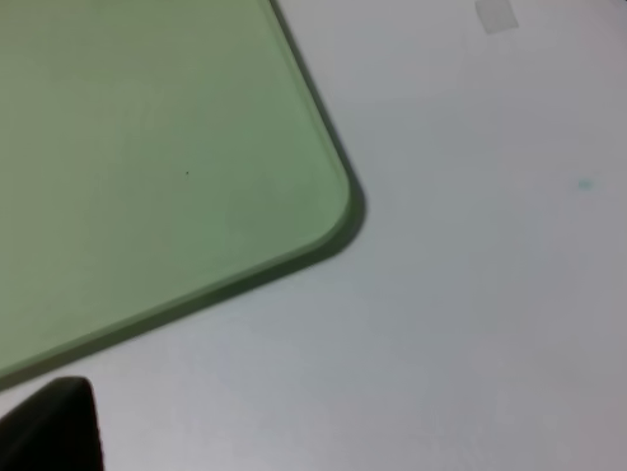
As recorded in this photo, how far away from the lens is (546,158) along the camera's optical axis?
41.1 cm

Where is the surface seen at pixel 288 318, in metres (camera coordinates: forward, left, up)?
(0.398, 0.013, -0.043)

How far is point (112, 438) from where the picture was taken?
38.7 cm

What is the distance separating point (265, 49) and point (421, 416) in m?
0.256

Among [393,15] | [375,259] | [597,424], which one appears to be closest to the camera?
[597,424]

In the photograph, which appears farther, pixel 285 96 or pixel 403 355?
pixel 285 96

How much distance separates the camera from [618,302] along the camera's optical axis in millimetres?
364

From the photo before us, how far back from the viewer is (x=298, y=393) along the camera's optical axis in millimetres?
377

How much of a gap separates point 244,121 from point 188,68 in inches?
2.49

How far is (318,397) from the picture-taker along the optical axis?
1.226ft

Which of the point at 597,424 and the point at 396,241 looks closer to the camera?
the point at 597,424

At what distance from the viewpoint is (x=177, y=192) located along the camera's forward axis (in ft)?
1.481

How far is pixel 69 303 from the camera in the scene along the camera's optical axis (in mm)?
430

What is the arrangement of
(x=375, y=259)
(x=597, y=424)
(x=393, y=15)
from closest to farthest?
(x=597, y=424) → (x=375, y=259) → (x=393, y=15)

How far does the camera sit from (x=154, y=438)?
38.2 centimetres

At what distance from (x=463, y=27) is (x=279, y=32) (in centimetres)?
11.4

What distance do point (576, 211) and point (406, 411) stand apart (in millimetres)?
134

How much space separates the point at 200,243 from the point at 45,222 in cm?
10.1

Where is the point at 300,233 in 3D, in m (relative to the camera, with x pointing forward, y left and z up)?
(0.419, 0.007, 0.001)

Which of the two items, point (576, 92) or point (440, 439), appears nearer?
point (440, 439)

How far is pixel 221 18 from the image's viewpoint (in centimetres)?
51.5

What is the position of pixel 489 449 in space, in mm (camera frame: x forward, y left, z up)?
(344, -78, -95)

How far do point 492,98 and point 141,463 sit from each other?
0.884ft
